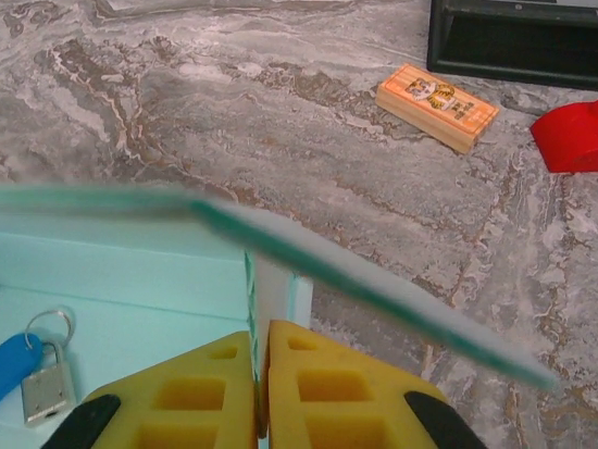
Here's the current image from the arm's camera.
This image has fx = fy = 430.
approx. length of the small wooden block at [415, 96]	5.9 cm.
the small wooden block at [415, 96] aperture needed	3.1 cm.
